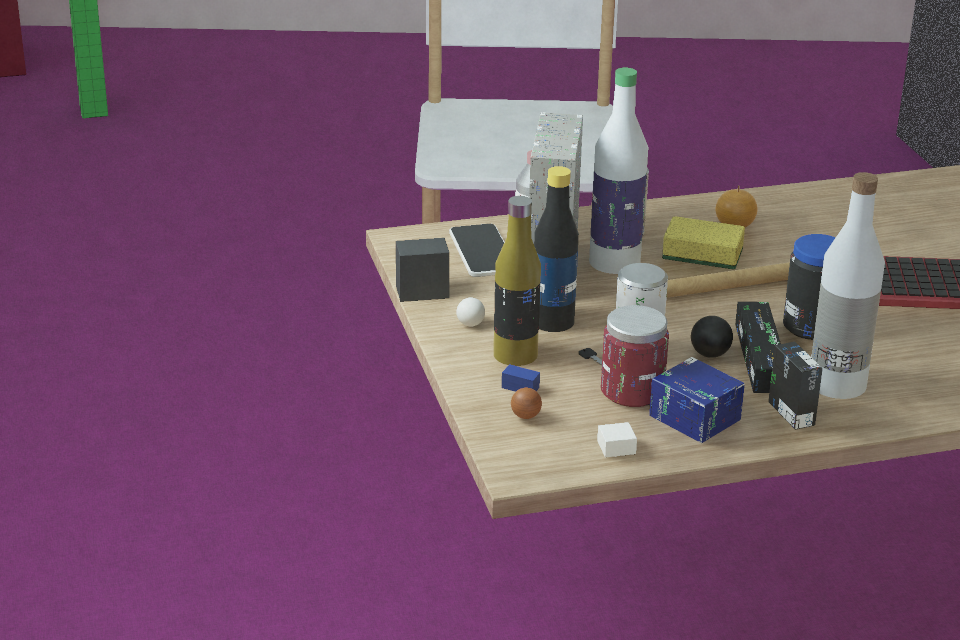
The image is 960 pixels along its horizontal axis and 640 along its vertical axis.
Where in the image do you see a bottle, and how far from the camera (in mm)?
[557, 255], 2420 mm

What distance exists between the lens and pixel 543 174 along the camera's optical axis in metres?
2.459

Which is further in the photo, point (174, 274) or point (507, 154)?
point (174, 274)

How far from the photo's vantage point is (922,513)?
11.509ft

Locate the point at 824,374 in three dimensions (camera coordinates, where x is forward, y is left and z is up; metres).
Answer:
(2.338, -0.448, -0.071)

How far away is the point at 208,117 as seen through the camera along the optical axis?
16.695 ft

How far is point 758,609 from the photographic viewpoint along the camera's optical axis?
324.7cm

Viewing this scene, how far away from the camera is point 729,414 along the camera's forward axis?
227.1 centimetres

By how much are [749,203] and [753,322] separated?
342 mm

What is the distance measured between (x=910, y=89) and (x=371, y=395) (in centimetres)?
195.8

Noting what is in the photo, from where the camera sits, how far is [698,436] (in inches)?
88.53

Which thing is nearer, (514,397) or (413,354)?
(514,397)

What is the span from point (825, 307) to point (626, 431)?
0.310 m

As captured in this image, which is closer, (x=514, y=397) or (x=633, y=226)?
(x=514, y=397)

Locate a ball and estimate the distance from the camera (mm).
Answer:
(711, 336), 2394 mm

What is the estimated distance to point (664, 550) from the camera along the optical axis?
133.58 inches

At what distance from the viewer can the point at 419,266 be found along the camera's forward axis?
2.522 m

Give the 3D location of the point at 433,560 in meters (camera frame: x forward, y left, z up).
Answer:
(3.355, 0.087, -0.449)

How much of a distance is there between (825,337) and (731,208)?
1.496ft
